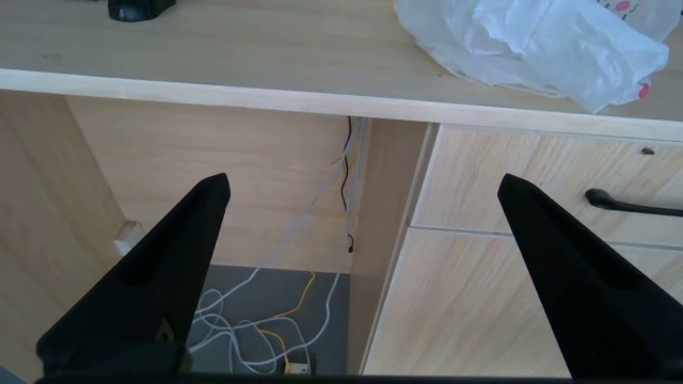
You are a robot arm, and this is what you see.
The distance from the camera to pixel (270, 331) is 112.0 cm.
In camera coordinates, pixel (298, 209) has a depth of 106.2 cm.
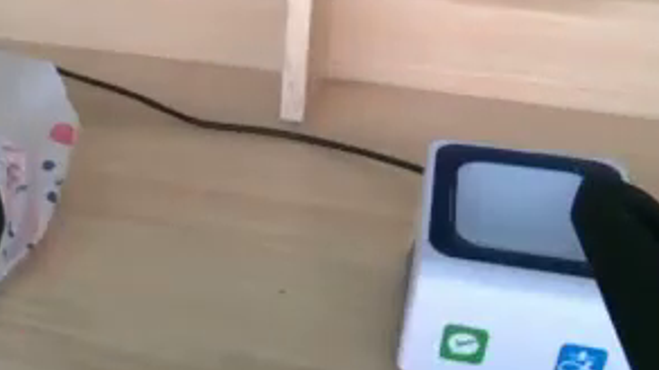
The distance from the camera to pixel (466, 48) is 61.4 cm.
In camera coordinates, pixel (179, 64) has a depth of 64.8 cm.
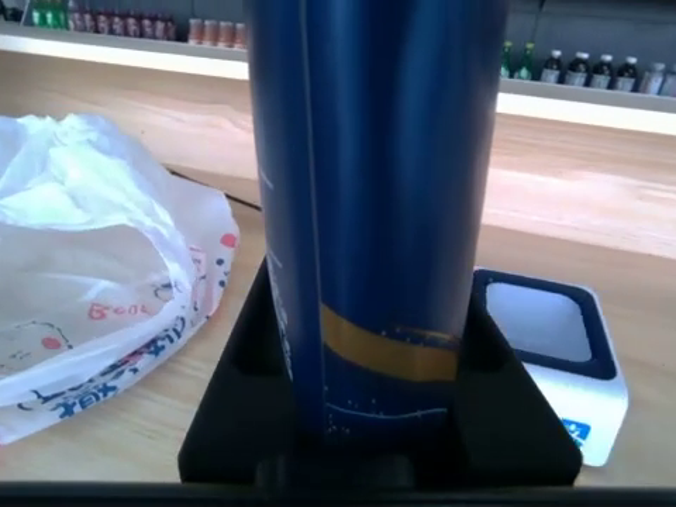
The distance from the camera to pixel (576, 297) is 34.7 cm.
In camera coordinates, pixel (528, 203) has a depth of 57.7 cm.
